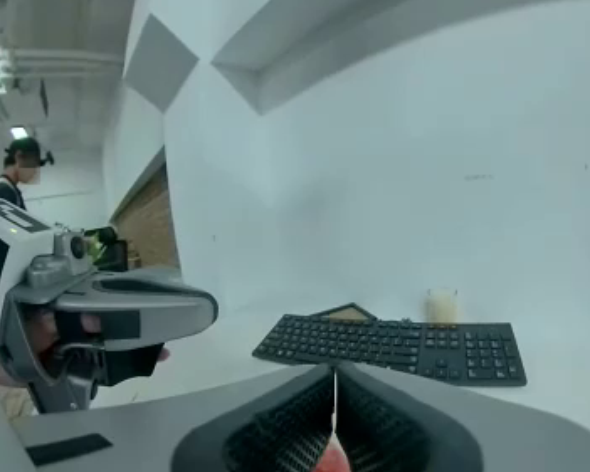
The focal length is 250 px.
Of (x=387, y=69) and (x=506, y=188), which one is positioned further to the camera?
(x=387, y=69)

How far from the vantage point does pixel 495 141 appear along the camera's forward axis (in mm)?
332

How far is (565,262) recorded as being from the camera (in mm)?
271

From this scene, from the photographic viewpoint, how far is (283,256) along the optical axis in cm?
79.9

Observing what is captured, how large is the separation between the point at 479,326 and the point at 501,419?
402mm

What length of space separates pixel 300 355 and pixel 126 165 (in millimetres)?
2449

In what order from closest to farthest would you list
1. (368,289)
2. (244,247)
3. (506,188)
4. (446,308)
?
(506,188) < (446,308) < (368,289) < (244,247)

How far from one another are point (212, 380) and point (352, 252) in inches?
15.77

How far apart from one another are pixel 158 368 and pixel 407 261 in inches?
21.61

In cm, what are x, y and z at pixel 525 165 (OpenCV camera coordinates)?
(36.4, -11.7, 30.3)

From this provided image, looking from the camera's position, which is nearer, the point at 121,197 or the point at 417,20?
the point at 417,20

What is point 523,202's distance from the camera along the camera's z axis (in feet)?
1.030

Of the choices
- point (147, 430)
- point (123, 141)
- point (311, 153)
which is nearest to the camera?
point (147, 430)

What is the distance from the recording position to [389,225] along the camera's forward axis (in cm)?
51.3

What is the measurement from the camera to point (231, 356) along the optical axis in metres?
0.477

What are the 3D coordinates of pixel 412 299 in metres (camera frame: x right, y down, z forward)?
(0.247, 0.137, 0.495)

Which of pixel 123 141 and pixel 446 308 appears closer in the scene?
pixel 446 308

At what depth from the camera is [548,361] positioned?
24.1 centimetres

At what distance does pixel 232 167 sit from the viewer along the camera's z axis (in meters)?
0.730

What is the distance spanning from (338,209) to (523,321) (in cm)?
46.0

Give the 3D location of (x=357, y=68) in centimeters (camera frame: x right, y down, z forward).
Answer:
(13.0, -38.1, 50.1)

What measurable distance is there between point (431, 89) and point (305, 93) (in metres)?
0.341

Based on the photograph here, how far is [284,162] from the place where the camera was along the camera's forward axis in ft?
2.387
